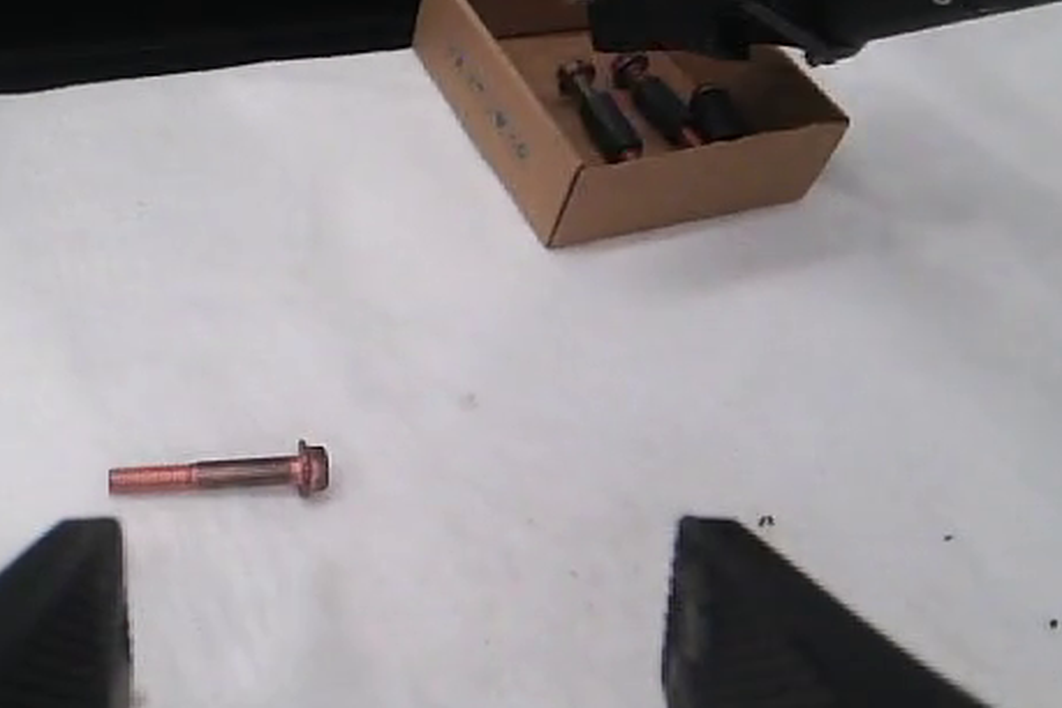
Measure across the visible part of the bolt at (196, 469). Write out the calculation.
True span ≈ 7.2 cm
Endpoints: (112, 469), (327, 469)
Apparent span = 327 − 112 = 215 px
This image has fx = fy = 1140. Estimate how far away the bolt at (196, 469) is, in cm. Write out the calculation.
Distance = focal length × true span ÷ apparent span = 1140 × 7.2 ÷ 215 = 38.2 cm
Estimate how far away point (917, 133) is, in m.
0.621
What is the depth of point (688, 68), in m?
0.613
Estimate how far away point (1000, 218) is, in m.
0.582
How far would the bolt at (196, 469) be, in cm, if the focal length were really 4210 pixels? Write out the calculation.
Distance = focal length × true span ÷ apparent span = 4210 × 7.2 ÷ 215 = 141.0 cm
